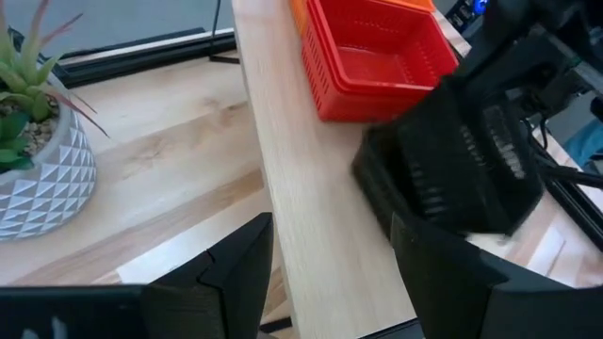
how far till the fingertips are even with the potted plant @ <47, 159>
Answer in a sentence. The forward distance from the fingertips along the approach axis to the potted plant @ <47, 159> is 4.6 in.
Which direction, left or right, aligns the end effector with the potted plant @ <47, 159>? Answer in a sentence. Relative to the gripper, the potted plant @ <47, 159> is on the left.
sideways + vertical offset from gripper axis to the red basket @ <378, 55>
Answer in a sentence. The in-plane displacement from the gripper axis to the red basket @ <378, 55> amounts to 3.1 in to the right and 2.5 in up.
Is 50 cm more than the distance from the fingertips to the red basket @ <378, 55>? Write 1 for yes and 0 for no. 1
